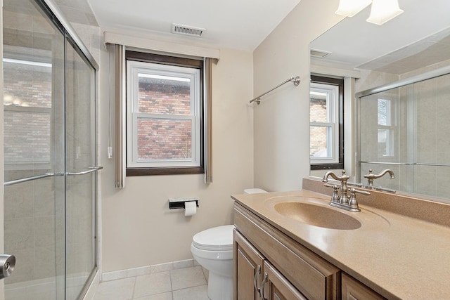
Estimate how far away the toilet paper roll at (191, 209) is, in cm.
202.7
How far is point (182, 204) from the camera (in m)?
2.055
